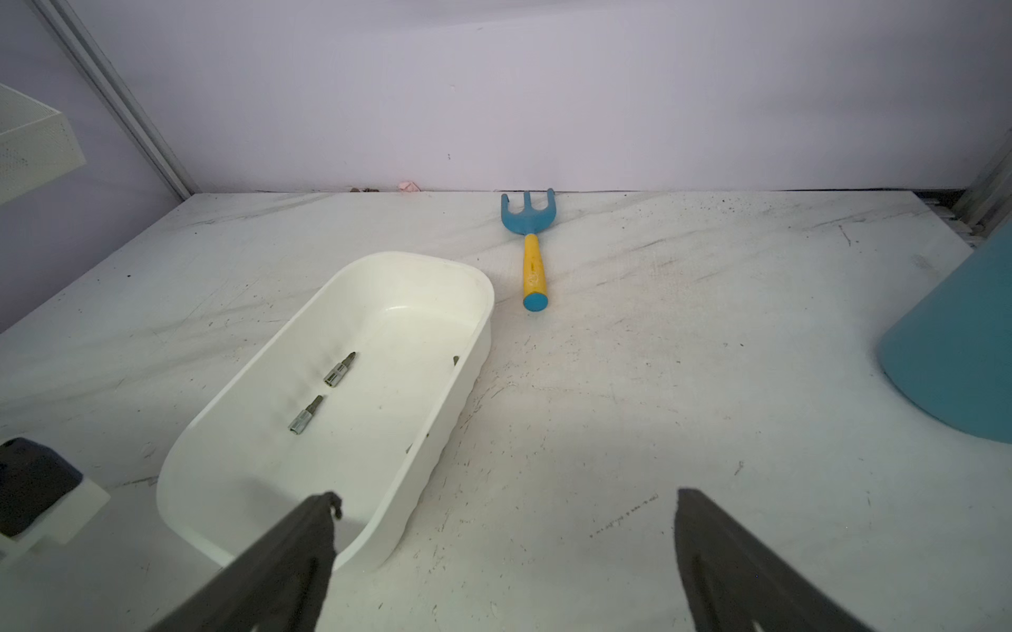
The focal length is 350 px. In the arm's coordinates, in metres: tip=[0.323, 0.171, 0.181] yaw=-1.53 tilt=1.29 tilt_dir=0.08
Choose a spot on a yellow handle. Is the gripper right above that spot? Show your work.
Yellow handle: pixel (535, 288)
Going straight down, the gripper lands at: (537, 624)
Offset right in the image: about 0.018 m
Offset up in the image: about 0.240 m
Image right, in the arm's axes = (cos(yaw), sin(yaw)) = (cos(-1.53), sin(-1.53)) = (0.041, -0.999)
Image up, in the arm's axes = (-sin(yaw), cos(yaw)) = (0.999, 0.041)
Move = offset right * image right + offset up * image up = 0.018 * (0.041, -0.999) + 0.240 * (0.999, 0.041) = (0.240, -0.008) m
Goal = tip + move = (0.323, 0.171) + (0.240, -0.008) = (0.563, 0.163) m
Length of the move = sqrt(0.240^2 + (-0.008)^2) = 0.240 m
Lined up (within 0.02 m)? 0.240 >= 0.02, so no
